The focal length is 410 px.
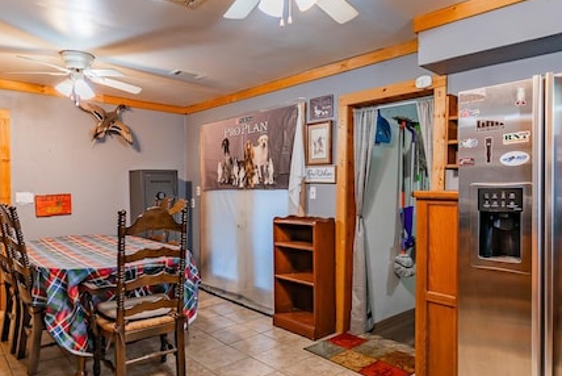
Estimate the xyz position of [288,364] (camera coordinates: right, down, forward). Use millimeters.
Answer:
(63, 1323, 3012)

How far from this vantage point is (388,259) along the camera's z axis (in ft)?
12.9

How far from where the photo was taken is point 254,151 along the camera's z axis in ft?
15.1

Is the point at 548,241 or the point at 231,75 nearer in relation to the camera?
the point at 548,241

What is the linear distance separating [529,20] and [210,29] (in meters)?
2.07

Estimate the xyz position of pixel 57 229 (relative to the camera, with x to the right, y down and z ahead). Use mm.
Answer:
(-2587, 490, 5019)

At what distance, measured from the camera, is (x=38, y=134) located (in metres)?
4.90

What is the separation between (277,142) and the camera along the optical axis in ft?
14.1

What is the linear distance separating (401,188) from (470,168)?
2.10 m

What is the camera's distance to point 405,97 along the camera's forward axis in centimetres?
319

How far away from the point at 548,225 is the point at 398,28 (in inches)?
70.0

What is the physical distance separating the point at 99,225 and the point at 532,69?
494cm

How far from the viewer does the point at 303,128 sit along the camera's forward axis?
158 inches

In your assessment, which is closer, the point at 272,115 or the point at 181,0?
the point at 181,0

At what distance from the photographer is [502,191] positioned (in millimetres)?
1822

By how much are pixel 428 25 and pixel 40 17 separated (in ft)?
8.44

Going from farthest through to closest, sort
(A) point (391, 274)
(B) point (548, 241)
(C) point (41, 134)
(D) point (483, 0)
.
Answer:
(C) point (41, 134)
(A) point (391, 274)
(D) point (483, 0)
(B) point (548, 241)

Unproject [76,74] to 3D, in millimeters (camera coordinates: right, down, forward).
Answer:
(-1714, -961, 3672)

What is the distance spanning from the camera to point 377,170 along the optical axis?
3.84 meters

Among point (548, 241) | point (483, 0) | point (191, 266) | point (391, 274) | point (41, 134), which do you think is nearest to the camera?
point (548, 241)

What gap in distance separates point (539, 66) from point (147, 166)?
4727 mm

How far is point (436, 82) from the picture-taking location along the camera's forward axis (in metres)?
2.83

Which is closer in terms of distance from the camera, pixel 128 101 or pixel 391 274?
pixel 391 274
